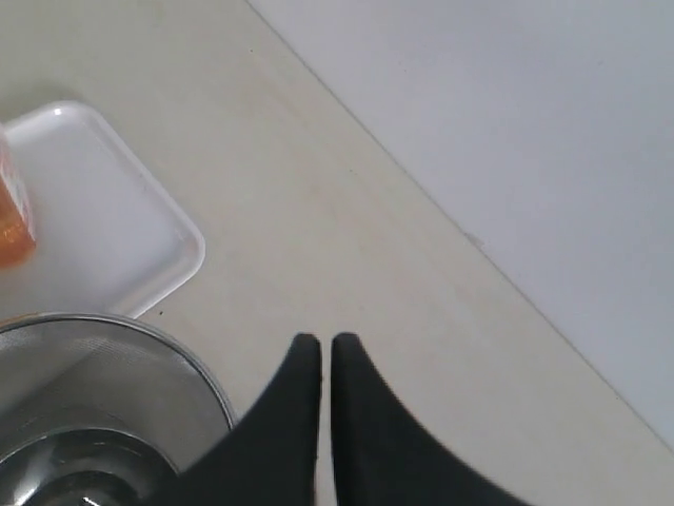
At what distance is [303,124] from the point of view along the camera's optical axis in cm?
55.0

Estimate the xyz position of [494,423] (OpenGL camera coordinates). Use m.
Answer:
(0.149, -0.179, -0.490)

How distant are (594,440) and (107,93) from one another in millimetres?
577

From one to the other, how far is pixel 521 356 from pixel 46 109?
50.4 cm

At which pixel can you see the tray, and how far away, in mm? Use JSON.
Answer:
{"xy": [96, 211], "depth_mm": 443}

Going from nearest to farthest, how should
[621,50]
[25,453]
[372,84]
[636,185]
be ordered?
[25,453] < [621,50] < [636,185] < [372,84]

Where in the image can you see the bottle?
(13, 216)

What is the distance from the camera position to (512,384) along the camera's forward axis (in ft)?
1.681

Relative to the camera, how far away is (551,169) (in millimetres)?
441

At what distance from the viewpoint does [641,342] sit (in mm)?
485

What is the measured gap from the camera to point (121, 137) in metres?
0.476

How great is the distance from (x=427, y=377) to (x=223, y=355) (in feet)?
0.620

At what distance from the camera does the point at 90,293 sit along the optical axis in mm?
416

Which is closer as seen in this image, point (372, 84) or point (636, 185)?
point (636, 185)

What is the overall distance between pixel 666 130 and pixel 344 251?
0.911 feet

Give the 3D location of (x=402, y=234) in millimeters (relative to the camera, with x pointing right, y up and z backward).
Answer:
(70, -3, -538)

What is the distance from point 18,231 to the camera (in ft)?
1.212

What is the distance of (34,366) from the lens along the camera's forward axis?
1.208ft
